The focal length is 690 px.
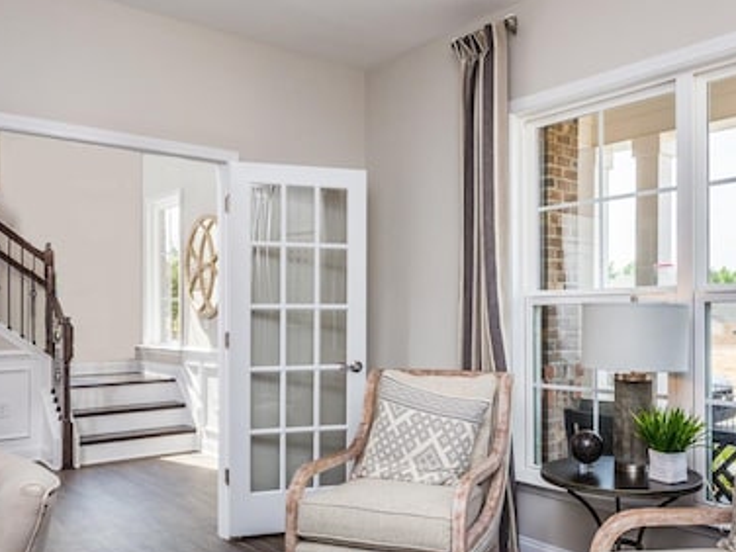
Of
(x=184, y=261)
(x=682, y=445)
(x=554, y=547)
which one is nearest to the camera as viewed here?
(x=682, y=445)

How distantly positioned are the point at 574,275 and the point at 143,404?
15.0 ft

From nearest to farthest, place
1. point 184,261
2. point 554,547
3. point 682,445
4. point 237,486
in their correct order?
point 682,445 → point 554,547 → point 237,486 → point 184,261

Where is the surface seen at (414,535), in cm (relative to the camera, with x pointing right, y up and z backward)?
(16, -90, -234)

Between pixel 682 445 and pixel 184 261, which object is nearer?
pixel 682 445

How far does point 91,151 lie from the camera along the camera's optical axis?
23.4ft

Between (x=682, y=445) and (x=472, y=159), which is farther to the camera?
(x=472, y=159)

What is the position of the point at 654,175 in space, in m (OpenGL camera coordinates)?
(1.23, 0.43, -2.88)

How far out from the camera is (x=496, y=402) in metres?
2.91

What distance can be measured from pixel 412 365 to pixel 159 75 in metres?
2.02

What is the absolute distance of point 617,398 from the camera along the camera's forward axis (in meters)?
2.56

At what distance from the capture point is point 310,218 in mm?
3992

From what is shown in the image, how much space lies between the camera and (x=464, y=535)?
2.31m

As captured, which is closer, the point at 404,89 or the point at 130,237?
the point at 404,89

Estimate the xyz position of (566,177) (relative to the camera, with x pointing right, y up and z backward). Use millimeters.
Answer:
(963, 475, -3298)

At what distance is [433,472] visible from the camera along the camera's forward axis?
9.03 ft

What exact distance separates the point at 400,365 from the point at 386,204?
0.97 m

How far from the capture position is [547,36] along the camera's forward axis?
10.7 feet

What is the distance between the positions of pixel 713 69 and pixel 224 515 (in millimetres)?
3179

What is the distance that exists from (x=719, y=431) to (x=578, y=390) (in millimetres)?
698

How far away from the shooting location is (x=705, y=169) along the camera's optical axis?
2.66 m

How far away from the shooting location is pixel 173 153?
146 inches

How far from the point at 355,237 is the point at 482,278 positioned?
93cm
